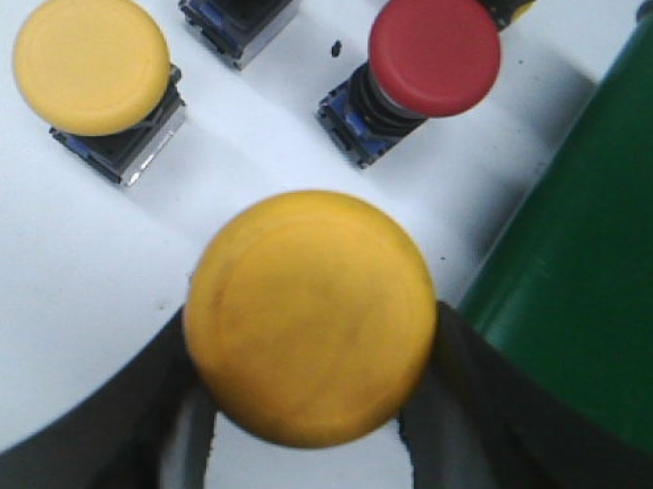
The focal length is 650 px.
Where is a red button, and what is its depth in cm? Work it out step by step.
Position in the image: (435, 53)
Edges: (369, 50), (499, 50)
Size in the image = 499 - 369 = 130 px
Physical size: about 3.7 cm
Depth = focal length * physical size / size in the image = 650 * 3.7 / 130 = 18.5 cm
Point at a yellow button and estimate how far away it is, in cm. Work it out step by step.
Position in the image: (312, 307)
Edges: (256, 205), (368, 431)
Size in the image = sqrt((368 - 256)^2 + (431 - 205)^2) = 252 px
Physical size: about 3.9 cm
Depth = focal length * physical size / size in the image = 650 * 3.9 / 252 = 10.1 cm
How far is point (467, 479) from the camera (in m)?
0.090
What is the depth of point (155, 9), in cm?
24.8
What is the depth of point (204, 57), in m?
0.248
